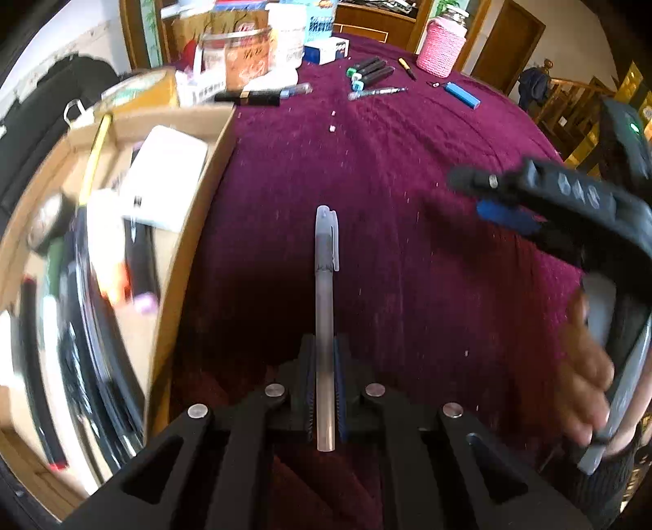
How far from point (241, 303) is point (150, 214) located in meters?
0.076

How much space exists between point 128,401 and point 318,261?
0.430 ft

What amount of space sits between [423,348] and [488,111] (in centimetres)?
49.9

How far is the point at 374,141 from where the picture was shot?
0.213 m

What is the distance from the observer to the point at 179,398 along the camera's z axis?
0.105 meters

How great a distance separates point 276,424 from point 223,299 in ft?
0.279

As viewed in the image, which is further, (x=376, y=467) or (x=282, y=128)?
(x=282, y=128)

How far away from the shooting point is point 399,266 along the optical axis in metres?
0.158

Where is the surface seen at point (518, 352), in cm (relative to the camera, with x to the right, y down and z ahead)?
(15.0, 6.0, 14.4)

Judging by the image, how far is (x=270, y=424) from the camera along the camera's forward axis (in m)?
0.066

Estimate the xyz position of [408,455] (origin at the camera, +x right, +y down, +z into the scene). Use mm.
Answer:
(22, 47, 49)

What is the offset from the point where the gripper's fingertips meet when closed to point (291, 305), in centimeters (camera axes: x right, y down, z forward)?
(-1.8, -1.7, 0.7)

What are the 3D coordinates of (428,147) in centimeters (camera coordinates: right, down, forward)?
(10.9, -13.4, 22.4)

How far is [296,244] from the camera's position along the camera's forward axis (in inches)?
6.07

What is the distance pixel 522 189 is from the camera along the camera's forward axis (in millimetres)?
95

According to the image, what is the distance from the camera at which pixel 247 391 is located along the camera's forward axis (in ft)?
0.376

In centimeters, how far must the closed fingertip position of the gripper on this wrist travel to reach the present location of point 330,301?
2.1

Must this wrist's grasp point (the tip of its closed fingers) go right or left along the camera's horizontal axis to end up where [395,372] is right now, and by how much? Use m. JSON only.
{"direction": "right", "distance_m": 0.040}

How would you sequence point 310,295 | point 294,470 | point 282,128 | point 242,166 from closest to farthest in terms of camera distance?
point 294,470
point 310,295
point 242,166
point 282,128

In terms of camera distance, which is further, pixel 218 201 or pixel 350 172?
pixel 350 172

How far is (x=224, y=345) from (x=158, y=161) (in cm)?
11.4

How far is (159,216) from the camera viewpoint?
0.120 meters

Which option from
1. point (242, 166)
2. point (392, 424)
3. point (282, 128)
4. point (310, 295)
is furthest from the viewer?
point (282, 128)

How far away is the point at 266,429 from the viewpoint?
0.204 feet

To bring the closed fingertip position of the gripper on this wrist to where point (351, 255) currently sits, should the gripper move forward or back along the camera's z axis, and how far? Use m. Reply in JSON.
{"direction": "forward", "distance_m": 0.026}

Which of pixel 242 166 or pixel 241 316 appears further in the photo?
pixel 242 166

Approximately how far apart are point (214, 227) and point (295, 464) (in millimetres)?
150
